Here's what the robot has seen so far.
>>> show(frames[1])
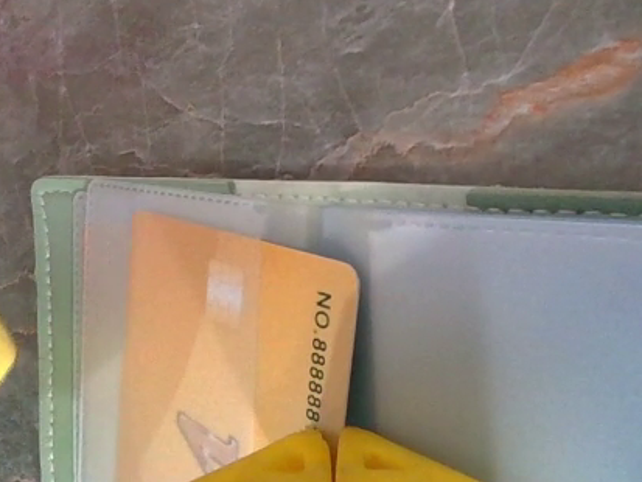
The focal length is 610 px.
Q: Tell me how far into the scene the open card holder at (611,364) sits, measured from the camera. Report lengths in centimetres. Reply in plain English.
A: That's 7.2 cm.
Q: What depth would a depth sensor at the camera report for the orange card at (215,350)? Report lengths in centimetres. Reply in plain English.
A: 10.6 cm.
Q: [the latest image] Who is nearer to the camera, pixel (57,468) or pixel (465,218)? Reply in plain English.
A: It's pixel (465,218).
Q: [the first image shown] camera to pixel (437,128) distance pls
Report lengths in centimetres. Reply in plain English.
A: Looks like 8.9 cm.
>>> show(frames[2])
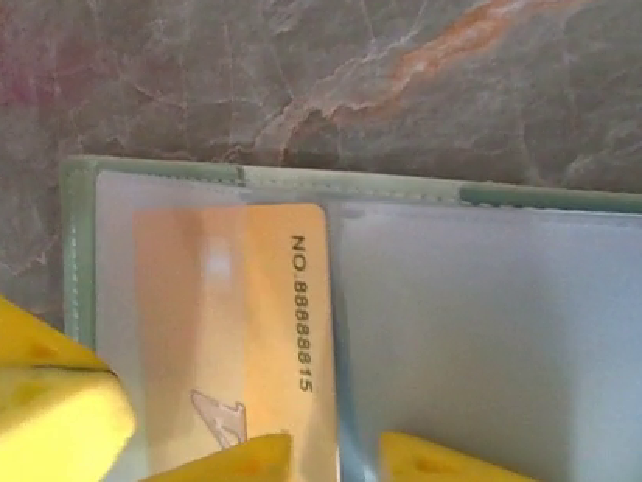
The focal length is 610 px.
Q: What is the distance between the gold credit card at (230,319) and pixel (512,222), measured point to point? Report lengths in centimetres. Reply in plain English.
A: I'd say 5.4 cm.
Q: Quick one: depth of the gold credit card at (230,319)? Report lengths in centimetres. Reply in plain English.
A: Depth: 11.2 cm.
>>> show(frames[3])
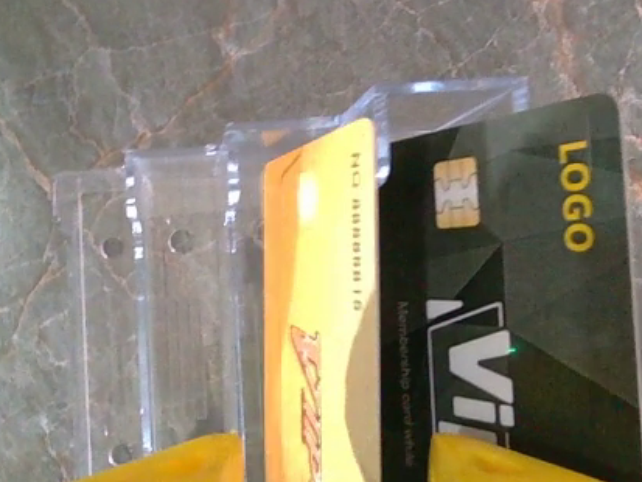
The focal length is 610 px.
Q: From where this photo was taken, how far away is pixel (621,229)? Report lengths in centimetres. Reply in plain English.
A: Around 7.9 cm.
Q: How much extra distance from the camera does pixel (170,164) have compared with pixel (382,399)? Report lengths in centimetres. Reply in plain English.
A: I'd say 7.5 cm.
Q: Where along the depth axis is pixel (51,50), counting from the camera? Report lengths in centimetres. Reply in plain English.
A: The depth is 18.5 cm.
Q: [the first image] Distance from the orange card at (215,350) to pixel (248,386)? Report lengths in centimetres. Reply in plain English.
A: Best guess: 0.9 cm.
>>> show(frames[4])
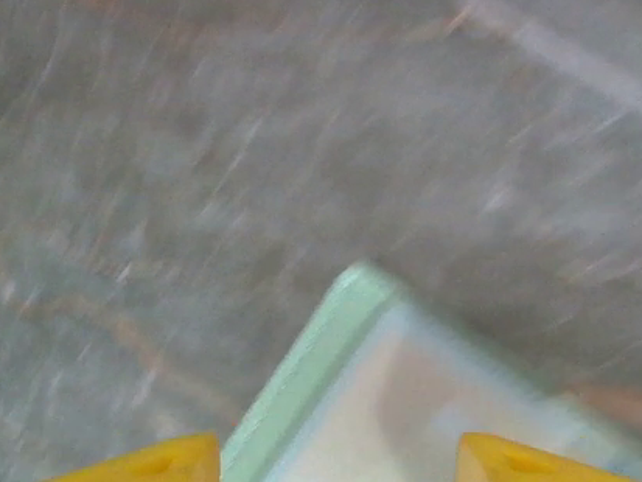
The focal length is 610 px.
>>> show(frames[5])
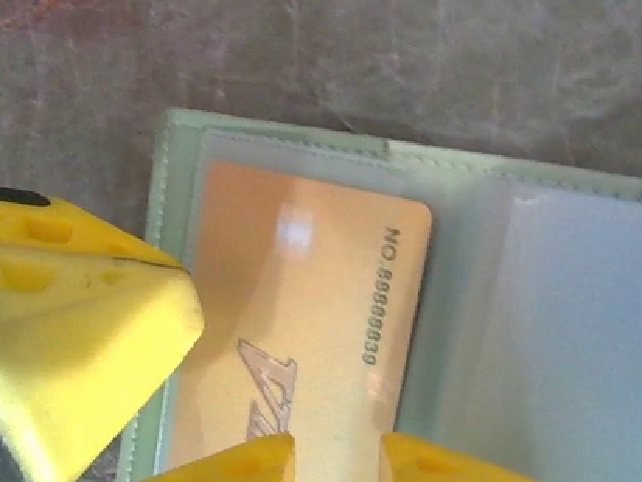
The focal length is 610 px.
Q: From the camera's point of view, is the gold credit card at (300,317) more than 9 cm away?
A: yes
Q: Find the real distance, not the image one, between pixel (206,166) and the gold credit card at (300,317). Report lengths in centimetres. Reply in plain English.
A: Roughly 4.2 cm.
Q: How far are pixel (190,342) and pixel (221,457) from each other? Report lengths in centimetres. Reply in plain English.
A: It's about 3.4 cm.
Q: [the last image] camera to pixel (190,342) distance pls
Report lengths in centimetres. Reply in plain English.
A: Roughly 11.3 cm.
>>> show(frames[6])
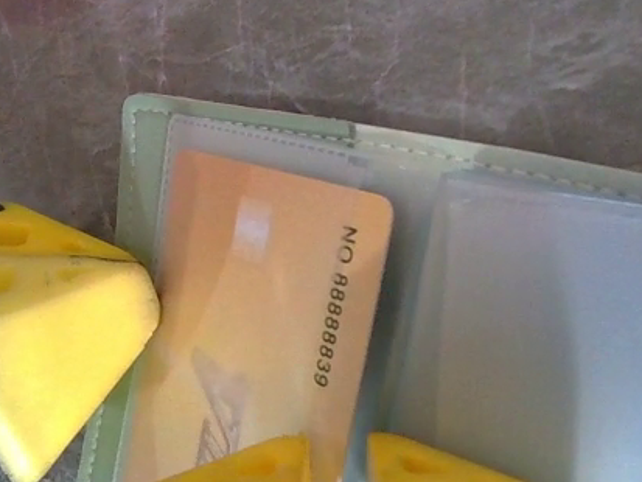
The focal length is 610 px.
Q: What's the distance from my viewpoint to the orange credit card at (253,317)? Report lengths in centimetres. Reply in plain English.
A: Around 10.4 cm.
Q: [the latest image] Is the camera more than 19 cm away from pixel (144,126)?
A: no
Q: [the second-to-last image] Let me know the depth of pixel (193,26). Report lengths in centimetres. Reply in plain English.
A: 14.5 cm, roughly.
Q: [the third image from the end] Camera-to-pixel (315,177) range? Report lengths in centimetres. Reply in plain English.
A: Maybe 17.0 cm.
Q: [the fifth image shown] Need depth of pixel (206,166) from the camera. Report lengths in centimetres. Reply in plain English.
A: Depth: 13.7 cm.
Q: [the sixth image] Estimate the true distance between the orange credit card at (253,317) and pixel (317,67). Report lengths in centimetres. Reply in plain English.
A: Somewhere around 4.4 cm.
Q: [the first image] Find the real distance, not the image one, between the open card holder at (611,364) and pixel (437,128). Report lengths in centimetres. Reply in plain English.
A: My estimate is 4.0 cm.
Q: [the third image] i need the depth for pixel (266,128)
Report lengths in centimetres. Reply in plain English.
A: Looks like 18.6 cm.
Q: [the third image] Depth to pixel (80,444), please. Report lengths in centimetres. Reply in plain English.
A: I'd say 18.2 cm.
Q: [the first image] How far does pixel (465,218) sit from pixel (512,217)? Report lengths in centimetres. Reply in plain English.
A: My estimate is 0.6 cm.
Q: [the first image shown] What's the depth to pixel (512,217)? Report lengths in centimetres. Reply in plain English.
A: 7.8 cm or so.
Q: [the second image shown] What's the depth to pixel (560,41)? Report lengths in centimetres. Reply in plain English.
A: Around 7.8 cm.
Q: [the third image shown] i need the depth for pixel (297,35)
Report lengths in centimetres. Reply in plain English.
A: Pixel (297,35) sits about 18.8 cm away.
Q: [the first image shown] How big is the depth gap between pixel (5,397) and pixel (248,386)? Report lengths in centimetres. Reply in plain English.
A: Pixel (5,397) is 6.7 cm farther back.
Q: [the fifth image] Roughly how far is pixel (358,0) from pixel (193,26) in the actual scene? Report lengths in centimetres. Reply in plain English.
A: About 4.7 cm apart.
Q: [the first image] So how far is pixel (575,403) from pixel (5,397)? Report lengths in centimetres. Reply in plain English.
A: It's about 15.3 cm.
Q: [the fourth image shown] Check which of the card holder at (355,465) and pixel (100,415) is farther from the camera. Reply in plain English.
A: Looks like pixel (100,415).
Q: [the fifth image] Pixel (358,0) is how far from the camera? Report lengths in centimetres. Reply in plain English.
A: It's about 11.8 cm away.
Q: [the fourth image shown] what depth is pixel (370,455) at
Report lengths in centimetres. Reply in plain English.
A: I'd estimate 14.5 cm.
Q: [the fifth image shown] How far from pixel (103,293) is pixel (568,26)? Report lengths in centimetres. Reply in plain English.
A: Roughly 8.6 cm.
